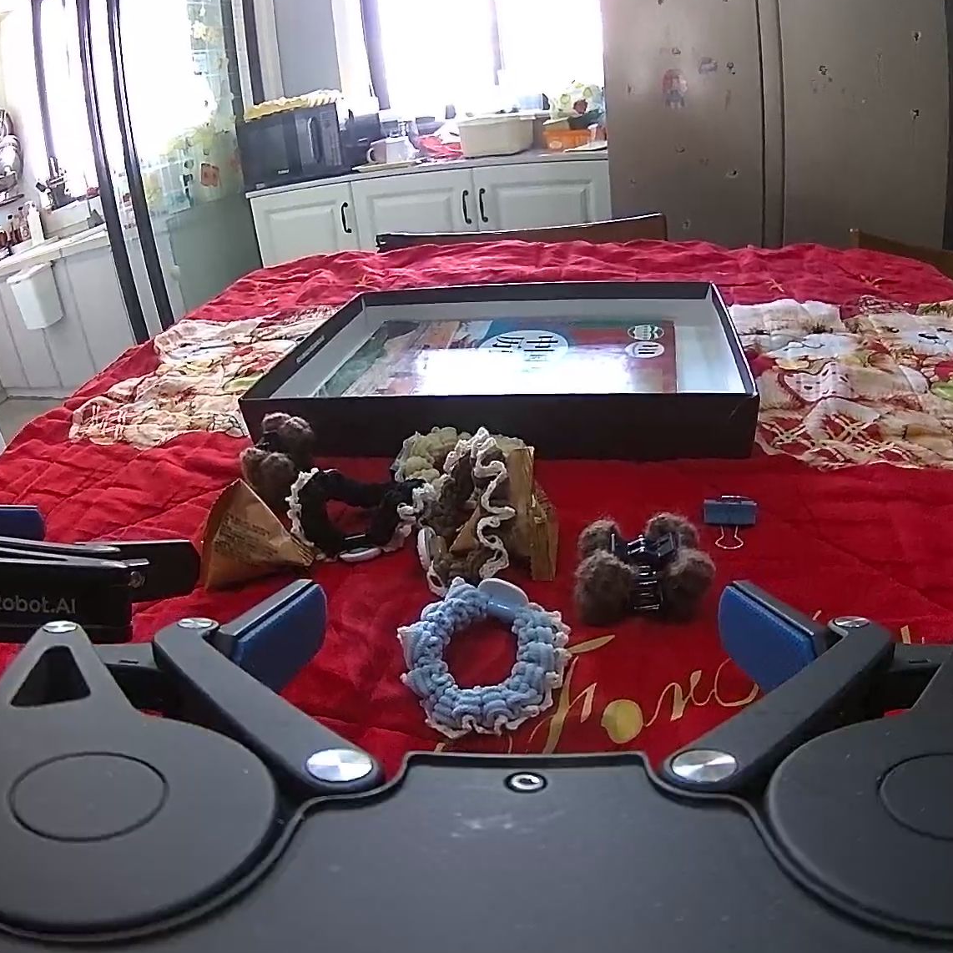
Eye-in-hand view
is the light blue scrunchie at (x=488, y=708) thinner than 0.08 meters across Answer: yes
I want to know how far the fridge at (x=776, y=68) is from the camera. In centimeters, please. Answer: 123 centimeters
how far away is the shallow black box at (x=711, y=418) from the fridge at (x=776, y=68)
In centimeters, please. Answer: 136 centimeters
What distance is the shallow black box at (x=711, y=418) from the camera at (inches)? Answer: 13 inches
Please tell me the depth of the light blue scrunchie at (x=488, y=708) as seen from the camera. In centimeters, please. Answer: 20 centimeters
